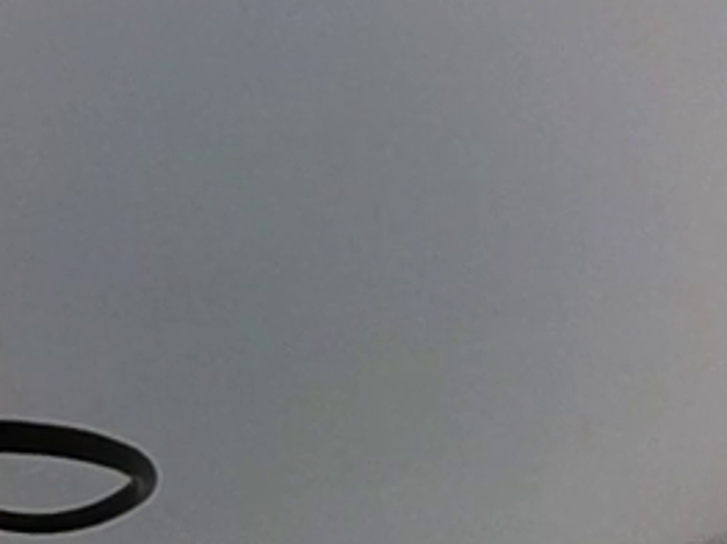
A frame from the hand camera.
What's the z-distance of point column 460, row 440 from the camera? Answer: 22.4 inches
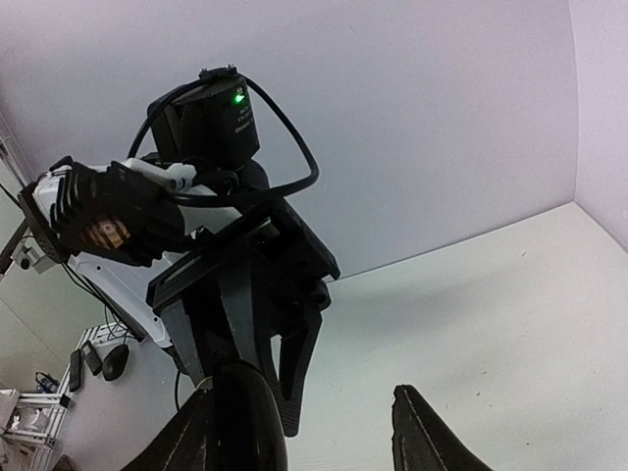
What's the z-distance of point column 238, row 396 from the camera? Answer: 4.0 inches
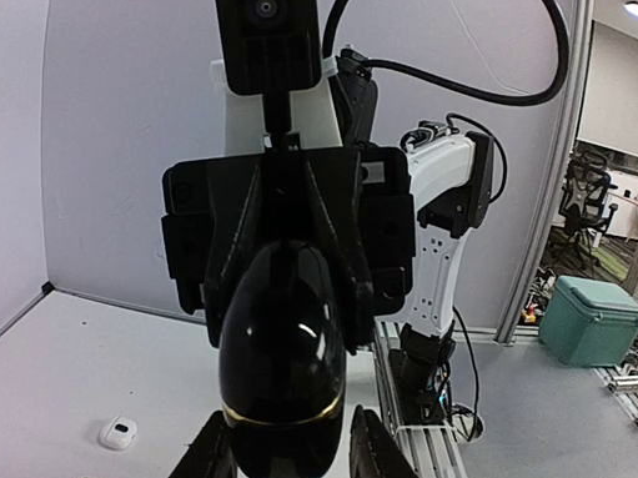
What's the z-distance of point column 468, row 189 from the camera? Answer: 19.0 inches
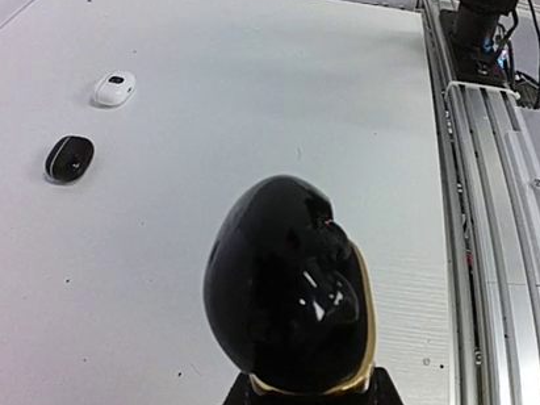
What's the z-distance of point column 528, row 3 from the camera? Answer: 25.1 inches
